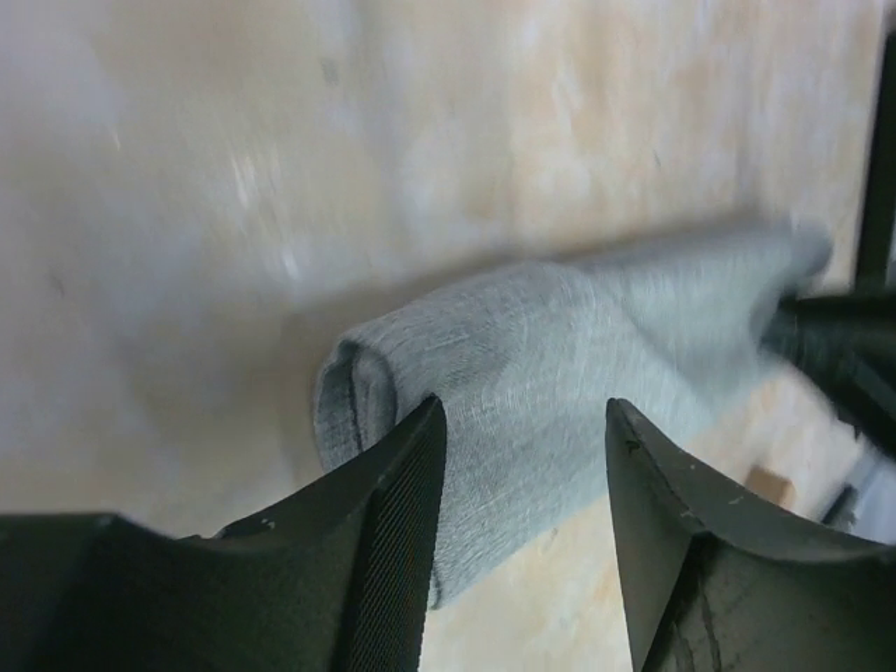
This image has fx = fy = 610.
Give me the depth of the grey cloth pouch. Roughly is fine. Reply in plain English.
The grey cloth pouch has a depth from the camera of 17 centimeters.
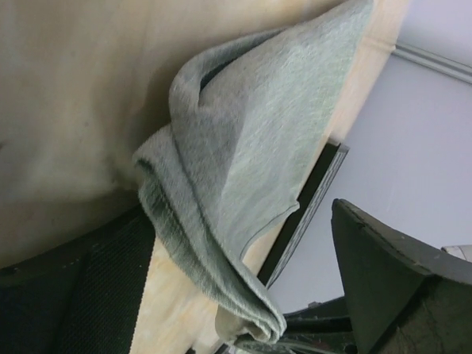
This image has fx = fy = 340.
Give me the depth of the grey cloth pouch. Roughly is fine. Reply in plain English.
The grey cloth pouch has a depth from the camera of 12 centimeters.
